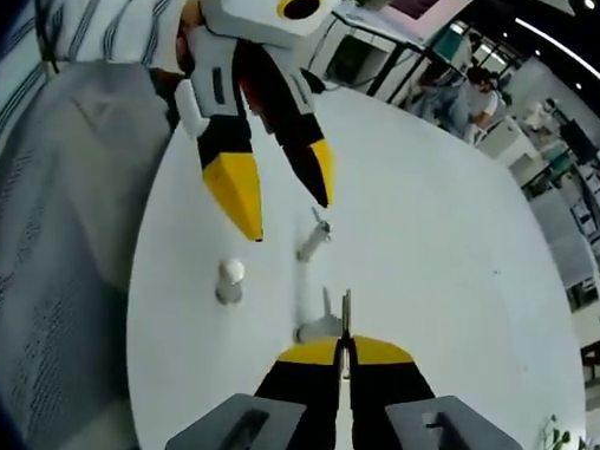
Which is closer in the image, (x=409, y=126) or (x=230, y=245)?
(x=230, y=245)

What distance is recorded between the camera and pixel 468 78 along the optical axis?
4.895 ft

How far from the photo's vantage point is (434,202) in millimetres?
416

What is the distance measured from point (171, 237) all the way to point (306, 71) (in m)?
0.425

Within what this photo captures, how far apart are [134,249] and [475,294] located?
0.485 m

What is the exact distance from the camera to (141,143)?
0.829ft

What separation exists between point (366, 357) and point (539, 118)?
5.198 m

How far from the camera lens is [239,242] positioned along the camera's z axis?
25.7 cm

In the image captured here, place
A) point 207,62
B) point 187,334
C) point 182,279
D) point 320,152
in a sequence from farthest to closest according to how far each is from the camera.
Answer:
point 182,279 → point 187,334 → point 320,152 → point 207,62

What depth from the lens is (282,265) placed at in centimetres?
26.0

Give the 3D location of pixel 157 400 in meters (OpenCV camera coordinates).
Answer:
(-0.130, 0.146, 0.150)

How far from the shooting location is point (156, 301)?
198mm

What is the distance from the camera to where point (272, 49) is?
14.6cm

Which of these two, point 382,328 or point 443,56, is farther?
point 443,56

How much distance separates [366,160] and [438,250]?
19.5 centimetres

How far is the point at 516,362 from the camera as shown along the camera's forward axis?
0.277m

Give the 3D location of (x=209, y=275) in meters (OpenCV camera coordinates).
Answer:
(-0.088, 0.048, 0.229)
